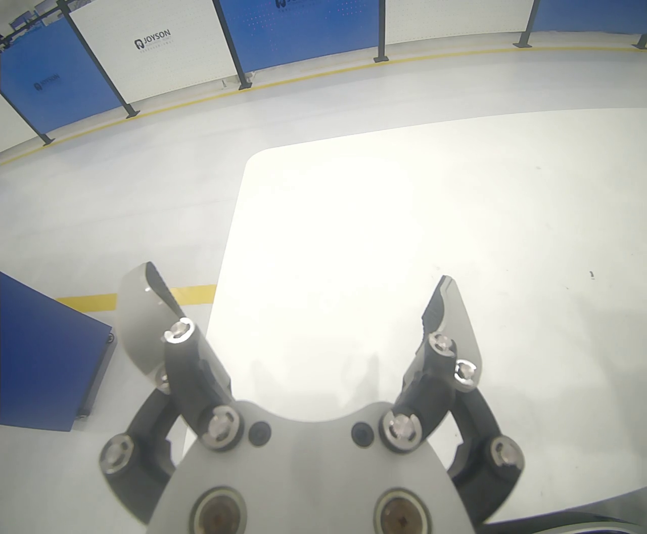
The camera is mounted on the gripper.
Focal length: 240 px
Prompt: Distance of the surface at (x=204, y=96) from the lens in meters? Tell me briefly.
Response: Estimated at 2.70 m.

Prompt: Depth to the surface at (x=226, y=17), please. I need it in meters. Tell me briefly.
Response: About 2.08 m from the camera.

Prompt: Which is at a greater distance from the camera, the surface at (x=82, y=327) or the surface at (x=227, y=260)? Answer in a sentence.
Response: The surface at (x=82, y=327) is further.

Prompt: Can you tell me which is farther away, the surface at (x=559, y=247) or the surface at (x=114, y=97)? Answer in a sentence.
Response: The surface at (x=114, y=97) is the farther one.

